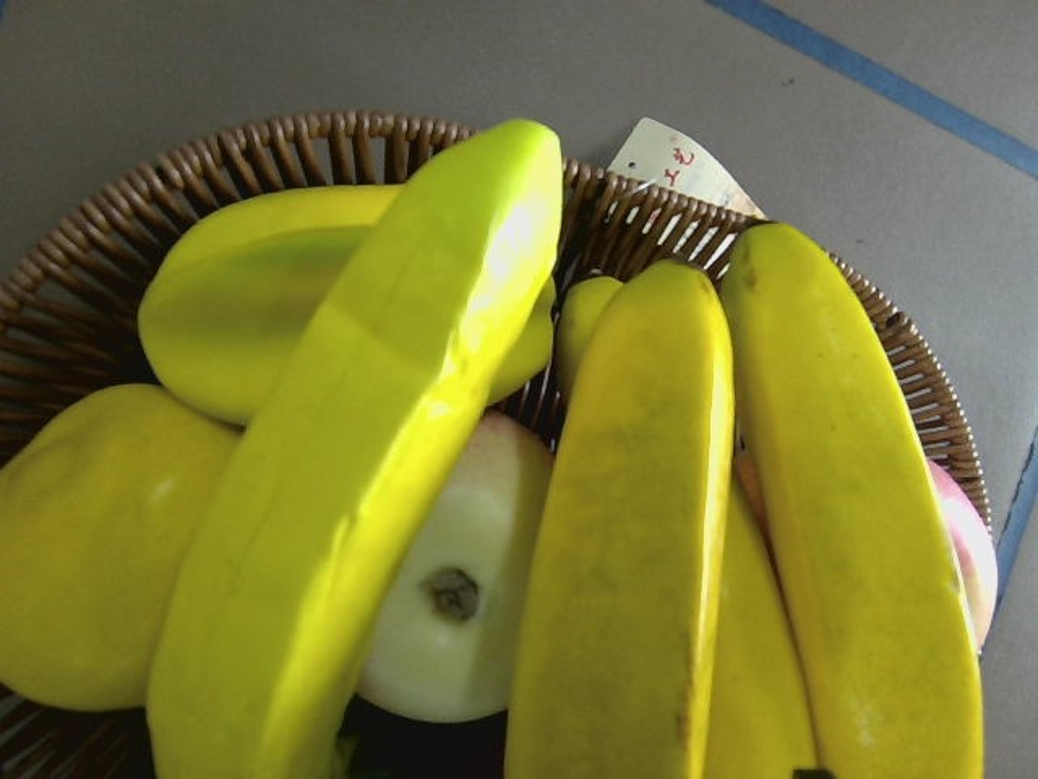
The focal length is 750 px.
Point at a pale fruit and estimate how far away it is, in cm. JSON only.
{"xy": [446, 601], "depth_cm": 17.1}
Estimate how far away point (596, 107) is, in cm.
25.8
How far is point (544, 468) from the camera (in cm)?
18.7
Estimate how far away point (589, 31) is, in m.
0.257
